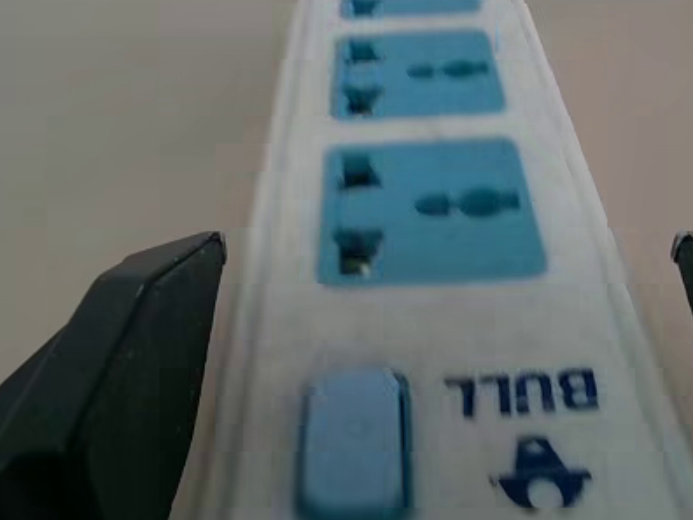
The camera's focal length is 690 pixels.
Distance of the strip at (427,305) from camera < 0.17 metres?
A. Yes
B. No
A. Yes
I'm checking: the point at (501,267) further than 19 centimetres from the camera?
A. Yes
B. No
B. No
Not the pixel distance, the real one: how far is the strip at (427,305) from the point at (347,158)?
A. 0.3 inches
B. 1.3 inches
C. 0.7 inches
B. 1.3 inches
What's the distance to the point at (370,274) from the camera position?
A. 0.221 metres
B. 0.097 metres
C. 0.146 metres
B. 0.097 metres
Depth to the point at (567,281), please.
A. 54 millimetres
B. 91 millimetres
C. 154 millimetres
B. 91 millimetres
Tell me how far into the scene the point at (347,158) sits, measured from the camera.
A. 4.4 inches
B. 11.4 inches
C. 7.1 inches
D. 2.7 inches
A. 4.4 inches
